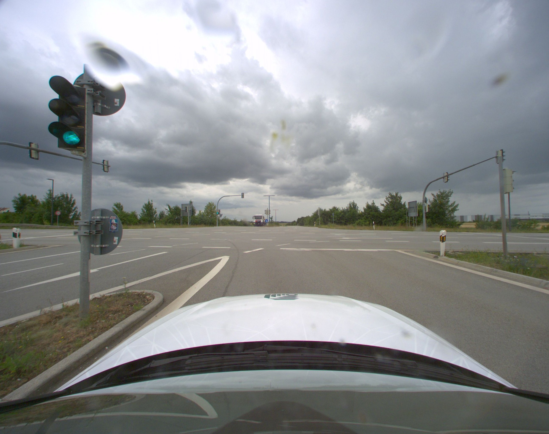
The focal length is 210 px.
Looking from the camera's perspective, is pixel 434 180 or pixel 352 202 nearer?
pixel 434 180

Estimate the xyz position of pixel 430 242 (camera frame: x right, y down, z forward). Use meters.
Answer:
(9.34, 1.62, 12.59)

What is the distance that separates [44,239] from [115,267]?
13.9m

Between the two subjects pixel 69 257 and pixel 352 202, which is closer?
pixel 69 257

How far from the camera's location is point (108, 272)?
5.94 meters

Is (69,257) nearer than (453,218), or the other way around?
(69,257)

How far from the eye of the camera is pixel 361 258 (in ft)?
25.2

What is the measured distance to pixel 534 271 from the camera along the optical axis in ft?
17.2

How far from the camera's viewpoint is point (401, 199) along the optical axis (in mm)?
37329

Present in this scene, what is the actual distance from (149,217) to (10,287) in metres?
39.3

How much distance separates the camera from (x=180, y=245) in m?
11.5

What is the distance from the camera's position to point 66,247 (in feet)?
35.5

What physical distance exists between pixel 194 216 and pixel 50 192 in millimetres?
22769

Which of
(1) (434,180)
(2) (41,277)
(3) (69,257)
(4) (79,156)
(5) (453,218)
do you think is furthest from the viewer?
(5) (453,218)

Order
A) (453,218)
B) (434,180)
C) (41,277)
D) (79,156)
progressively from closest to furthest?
1. (79,156)
2. (41,277)
3. (434,180)
4. (453,218)

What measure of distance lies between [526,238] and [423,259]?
15358mm

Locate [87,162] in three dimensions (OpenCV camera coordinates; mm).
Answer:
(-2928, -813, 3148)

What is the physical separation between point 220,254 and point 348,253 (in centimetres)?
535

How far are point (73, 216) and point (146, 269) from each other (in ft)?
140

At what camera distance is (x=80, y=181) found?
3044mm

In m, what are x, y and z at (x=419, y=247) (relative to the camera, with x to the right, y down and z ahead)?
(7.22, 1.60, 10.54)

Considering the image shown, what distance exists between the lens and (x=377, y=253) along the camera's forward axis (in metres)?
8.84

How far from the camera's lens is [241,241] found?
1307 centimetres
